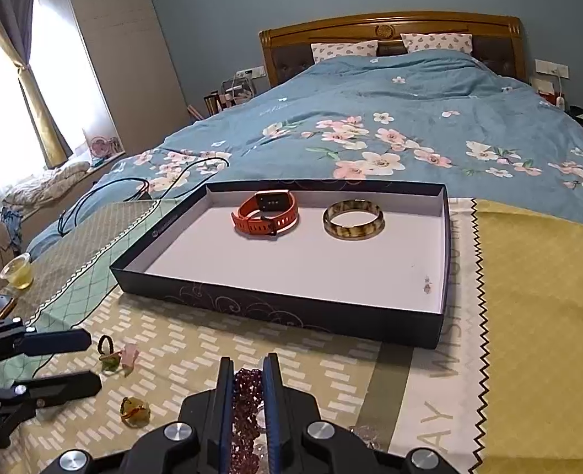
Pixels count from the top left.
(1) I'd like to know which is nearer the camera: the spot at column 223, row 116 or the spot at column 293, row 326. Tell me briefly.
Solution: Looks like the spot at column 293, row 326.
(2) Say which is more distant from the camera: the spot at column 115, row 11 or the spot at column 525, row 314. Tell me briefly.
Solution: The spot at column 115, row 11.
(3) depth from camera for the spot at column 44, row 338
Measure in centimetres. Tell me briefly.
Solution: About 18.9 cm from the camera.
